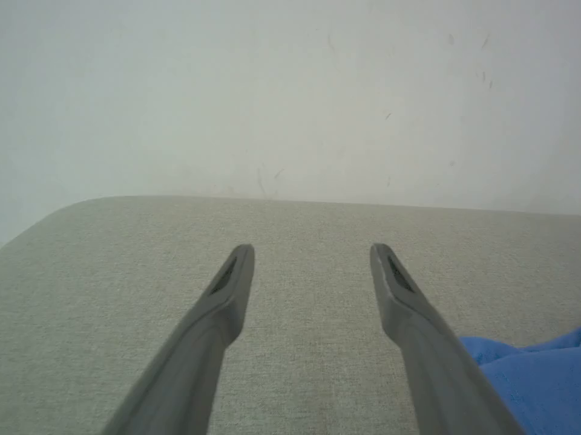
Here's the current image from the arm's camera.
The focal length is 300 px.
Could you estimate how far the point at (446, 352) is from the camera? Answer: The camera sees the point at (446, 352) at a depth of 6.4cm.
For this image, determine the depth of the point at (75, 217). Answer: Seen from the camera, the point at (75, 217) lies at a depth of 41.9cm.
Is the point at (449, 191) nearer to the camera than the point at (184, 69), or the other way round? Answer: Between the point at (184, 69) and the point at (449, 191), the one more in the foreground is the point at (184, 69).
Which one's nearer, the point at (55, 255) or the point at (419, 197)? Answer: Between the point at (55, 255) and the point at (419, 197), the one closer to the camera is the point at (55, 255).
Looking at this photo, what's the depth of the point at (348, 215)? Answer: The scene depth at the point at (348, 215) is 42.4cm.
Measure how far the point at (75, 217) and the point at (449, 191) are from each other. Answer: Going straight from the point at (75, 217) to the point at (449, 191) covers 66.9cm.
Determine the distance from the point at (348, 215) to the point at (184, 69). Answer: As the crow flies, the point at (348, 215) to the point at (184, 69) is 37.3cm.
